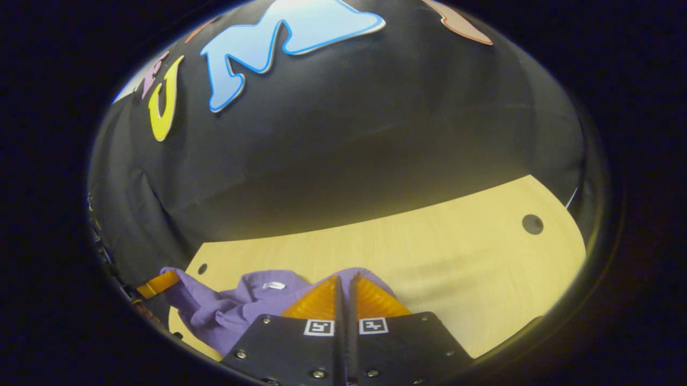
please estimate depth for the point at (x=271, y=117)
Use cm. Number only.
22.3
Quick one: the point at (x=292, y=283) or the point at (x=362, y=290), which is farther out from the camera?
point at (x=292, y=283)
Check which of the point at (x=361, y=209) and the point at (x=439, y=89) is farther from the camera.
point at (x=361, y=209)
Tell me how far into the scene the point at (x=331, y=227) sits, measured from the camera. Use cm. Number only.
34.7
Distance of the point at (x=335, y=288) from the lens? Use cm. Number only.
11.1
